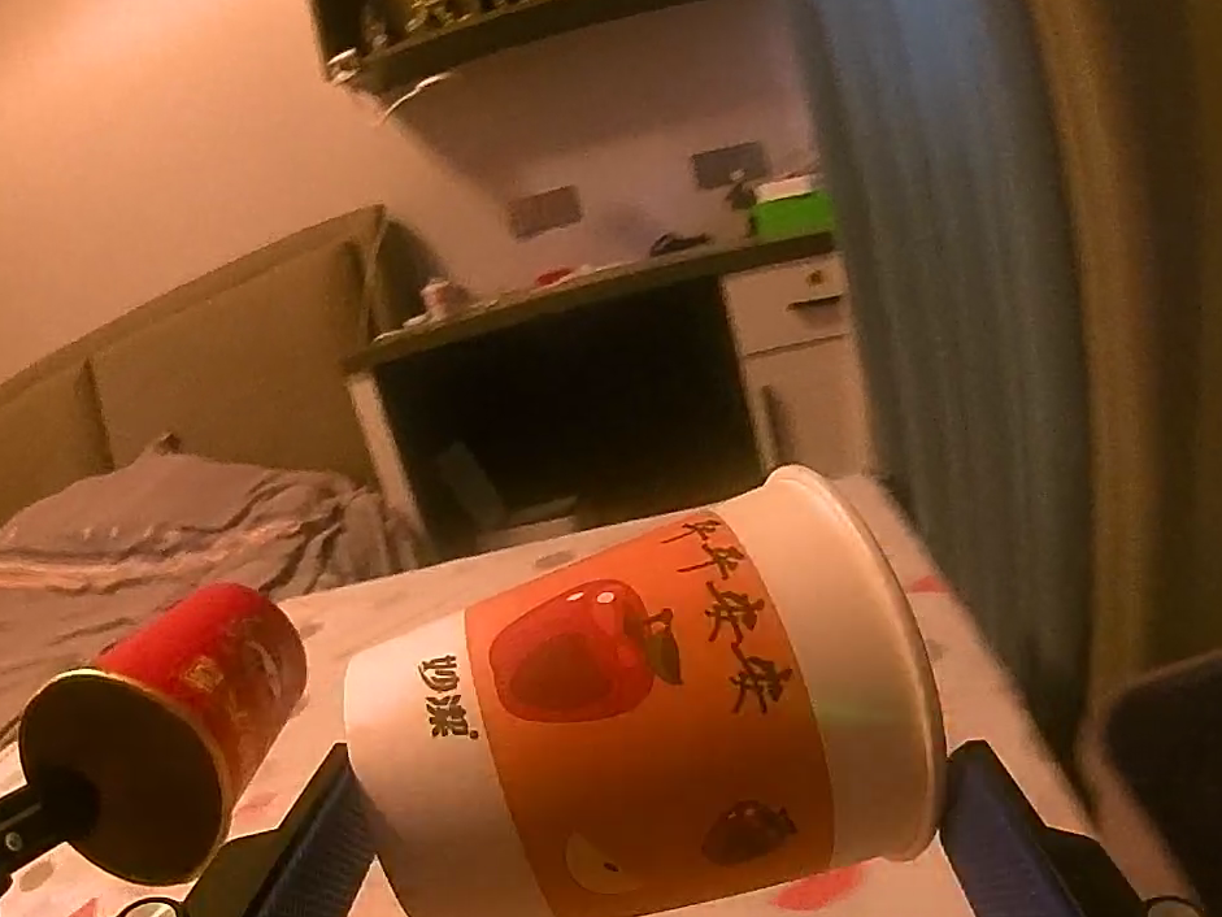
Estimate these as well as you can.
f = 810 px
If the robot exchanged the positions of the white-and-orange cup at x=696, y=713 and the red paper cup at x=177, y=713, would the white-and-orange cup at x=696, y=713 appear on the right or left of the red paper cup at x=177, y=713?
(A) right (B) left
(B) left
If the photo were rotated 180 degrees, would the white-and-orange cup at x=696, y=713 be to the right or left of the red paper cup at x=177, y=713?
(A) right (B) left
(B) left
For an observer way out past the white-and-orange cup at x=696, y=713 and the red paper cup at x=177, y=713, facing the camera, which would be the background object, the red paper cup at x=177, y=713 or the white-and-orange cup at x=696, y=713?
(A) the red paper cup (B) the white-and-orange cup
(B) the white-and-orange cup
